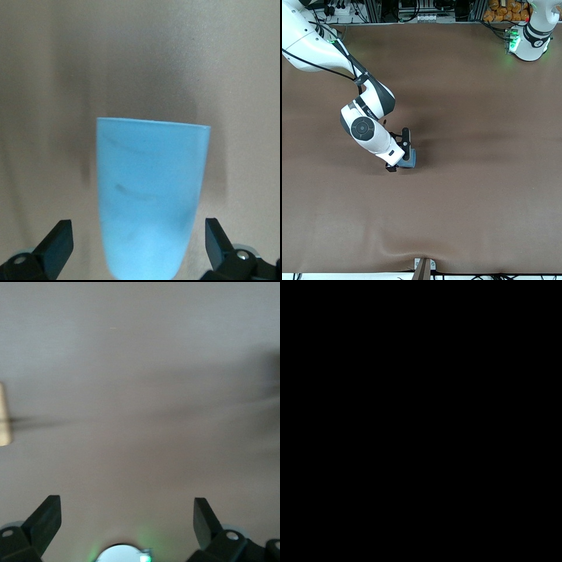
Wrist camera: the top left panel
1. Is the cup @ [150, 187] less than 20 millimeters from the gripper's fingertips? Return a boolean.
False
